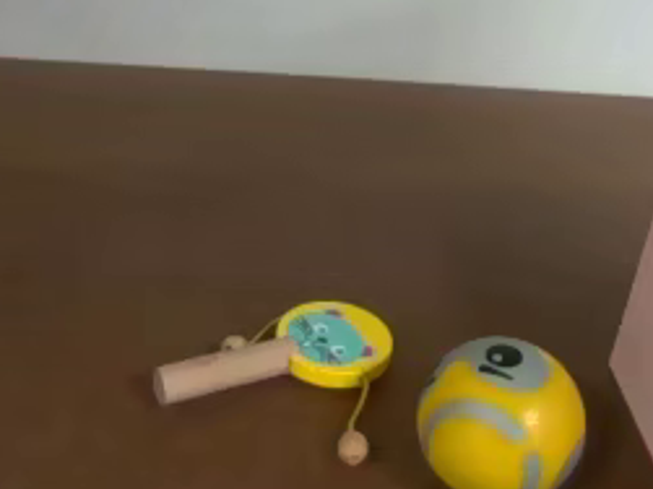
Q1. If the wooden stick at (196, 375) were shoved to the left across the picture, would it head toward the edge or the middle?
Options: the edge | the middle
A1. the edge

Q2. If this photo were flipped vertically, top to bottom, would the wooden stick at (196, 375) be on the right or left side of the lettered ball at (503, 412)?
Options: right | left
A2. left

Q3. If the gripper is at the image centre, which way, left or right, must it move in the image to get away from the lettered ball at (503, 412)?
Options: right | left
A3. left

